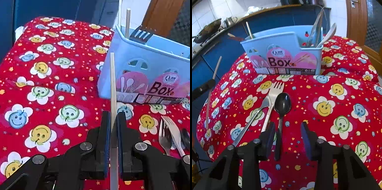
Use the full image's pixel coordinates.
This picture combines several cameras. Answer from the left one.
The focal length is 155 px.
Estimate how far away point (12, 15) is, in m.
0.474
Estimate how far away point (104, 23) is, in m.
1.419
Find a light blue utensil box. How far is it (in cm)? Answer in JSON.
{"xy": [143, 69], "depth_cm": 22.7}
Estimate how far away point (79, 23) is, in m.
0.473
